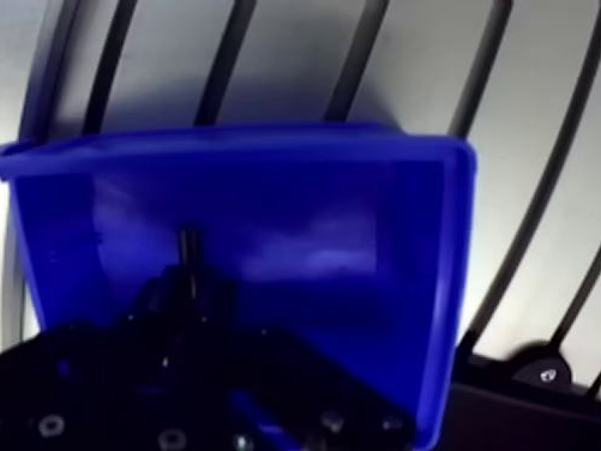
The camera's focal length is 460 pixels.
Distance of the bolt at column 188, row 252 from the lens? 17.2 centimeters
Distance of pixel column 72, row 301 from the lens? 18.9 centimeters
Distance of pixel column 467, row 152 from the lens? 10.9 centimeters
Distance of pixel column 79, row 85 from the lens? 18.1 centimeters
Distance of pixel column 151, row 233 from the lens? 19.8 centimeters
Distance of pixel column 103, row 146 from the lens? 12.4 centimeters
